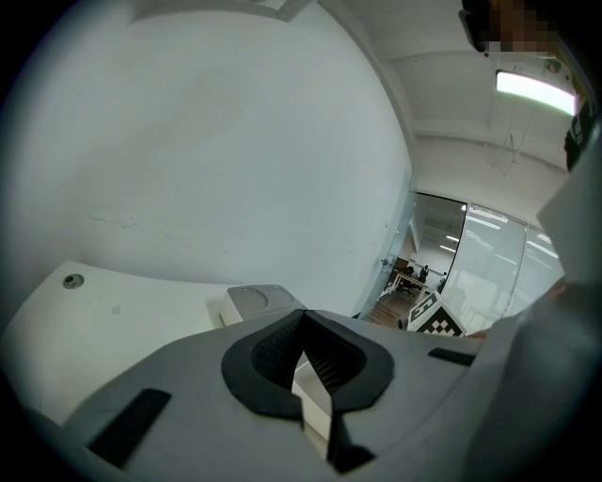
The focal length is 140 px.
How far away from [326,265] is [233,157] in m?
0.80

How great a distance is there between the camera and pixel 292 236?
685mm

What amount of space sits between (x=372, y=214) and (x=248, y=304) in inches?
46.84

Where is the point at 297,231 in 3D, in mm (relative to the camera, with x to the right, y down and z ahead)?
(-20, -48, 697)

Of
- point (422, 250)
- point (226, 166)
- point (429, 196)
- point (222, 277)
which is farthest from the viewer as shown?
point (422, 250)

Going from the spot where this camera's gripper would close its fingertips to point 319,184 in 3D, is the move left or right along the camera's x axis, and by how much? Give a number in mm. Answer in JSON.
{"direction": "right", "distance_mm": 81}

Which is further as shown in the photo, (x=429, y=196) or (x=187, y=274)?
(x=429, y=196)

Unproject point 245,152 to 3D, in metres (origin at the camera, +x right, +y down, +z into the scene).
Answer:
(-0.199, -0.308, 0.432)

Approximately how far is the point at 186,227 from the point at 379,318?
379.7cm

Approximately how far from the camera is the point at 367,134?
80.4 centimetres

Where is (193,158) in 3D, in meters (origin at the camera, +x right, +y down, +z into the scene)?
(-0.335, -0.254, 0.339)

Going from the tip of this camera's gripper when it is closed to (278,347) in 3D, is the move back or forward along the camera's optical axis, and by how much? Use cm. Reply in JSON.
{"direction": "back", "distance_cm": 3.2}

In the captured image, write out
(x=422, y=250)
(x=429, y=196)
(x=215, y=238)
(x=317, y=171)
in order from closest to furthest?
(x=215, y=238)
(x=317, y=171)
(x=429, y=196)
(x=422, y=250)

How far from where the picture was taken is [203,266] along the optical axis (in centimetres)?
46.3

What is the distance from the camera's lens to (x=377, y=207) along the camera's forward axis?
1.20 metres

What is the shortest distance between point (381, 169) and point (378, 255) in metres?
1.00

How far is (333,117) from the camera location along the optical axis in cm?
59.6

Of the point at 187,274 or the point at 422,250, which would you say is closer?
the point at 187,274

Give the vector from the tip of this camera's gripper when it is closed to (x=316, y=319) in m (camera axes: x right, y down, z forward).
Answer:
(0.002, 0.002, -0.017)

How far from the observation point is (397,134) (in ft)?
3.64

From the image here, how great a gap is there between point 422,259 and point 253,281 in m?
7.78

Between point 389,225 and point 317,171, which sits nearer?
point 317,171

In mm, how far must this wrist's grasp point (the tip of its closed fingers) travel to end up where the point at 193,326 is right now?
332

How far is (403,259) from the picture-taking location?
19.565 ft

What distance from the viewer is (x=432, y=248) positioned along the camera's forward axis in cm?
527.7

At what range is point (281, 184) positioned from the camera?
564 millimetres

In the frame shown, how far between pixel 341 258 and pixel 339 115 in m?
0.94
